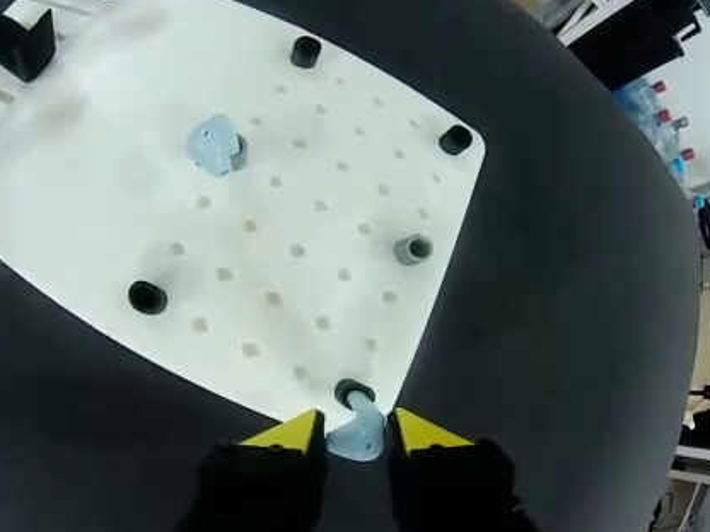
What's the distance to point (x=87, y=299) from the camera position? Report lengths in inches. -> approx. 4.1 inches
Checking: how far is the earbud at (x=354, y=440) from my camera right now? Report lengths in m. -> approx. 0.096 meters
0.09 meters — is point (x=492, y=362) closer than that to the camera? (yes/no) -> no
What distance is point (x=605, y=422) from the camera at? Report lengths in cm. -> approx. 18.7 centimeters
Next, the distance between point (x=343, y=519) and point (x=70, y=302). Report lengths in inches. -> approx. 5.5 inches
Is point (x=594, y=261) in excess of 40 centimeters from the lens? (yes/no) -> no
